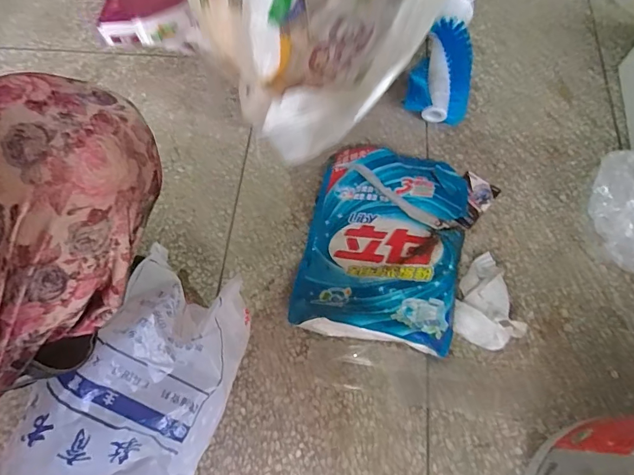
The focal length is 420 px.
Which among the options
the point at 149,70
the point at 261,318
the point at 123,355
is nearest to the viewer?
the point at 123,355

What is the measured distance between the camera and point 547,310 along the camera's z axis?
55.6 centimetres

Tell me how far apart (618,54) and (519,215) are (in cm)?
37.2

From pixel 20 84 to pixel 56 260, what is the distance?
0.322ft

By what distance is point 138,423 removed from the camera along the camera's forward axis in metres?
0.405

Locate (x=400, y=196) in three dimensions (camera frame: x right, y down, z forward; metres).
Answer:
(0.124, -0.061, 0.623)

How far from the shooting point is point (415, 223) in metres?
0.617

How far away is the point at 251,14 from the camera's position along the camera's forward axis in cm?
43.5

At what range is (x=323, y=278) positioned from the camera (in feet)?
1.932

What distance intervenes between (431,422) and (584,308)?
258mm

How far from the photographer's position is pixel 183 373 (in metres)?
0.435

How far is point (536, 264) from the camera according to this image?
58.5cm

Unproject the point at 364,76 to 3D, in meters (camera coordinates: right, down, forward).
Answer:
(0.056, -0.189, 0.489)

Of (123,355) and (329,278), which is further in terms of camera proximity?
(329,278)

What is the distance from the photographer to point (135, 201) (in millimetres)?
265

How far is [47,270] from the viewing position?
245 mm

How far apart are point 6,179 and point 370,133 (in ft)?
1.772

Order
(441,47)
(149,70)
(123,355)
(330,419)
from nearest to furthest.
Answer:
(123,355)
(330,419)
(441,47)
(149,70)

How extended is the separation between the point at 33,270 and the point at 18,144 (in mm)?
73

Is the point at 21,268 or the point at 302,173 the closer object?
the point at 21,268

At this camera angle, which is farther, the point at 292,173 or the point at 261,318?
the point at 292,173

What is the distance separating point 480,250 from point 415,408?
0.237 metres

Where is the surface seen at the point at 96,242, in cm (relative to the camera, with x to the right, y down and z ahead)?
(-13.3, 0.3, 25.3)
